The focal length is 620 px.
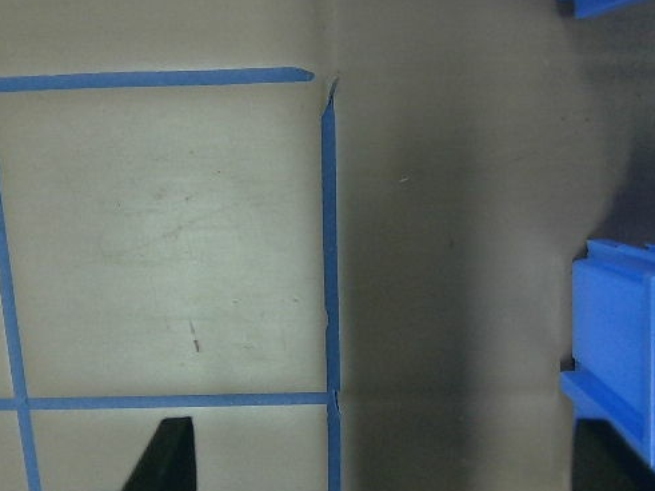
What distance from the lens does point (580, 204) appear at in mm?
440

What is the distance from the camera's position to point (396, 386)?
47.2cm

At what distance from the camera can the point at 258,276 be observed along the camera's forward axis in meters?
0.46

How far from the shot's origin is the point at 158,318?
0.46 metres

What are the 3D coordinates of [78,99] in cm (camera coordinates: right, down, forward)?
(-17.4, -10.2, 42.8)

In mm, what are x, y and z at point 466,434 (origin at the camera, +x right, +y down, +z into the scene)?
(107, 146, 480)

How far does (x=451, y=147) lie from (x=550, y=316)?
0.481 ft

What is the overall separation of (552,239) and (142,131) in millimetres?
303

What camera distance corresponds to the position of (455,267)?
0.45 meters

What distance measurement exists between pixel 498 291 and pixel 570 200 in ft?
0.27

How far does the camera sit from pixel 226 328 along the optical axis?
0.46m

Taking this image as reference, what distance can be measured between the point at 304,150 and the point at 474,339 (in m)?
0.19

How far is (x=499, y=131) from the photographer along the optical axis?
42.9 centimetres

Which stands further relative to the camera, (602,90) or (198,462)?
(198,462)

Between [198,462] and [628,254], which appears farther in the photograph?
[198,462]

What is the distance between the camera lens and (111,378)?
18.68 inches

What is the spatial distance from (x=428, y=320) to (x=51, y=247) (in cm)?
28.4

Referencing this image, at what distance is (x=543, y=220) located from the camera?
17.43 inches

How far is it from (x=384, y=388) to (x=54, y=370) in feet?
0.83

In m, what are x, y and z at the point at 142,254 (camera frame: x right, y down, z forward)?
(-0.136, 0.006, 0.452)
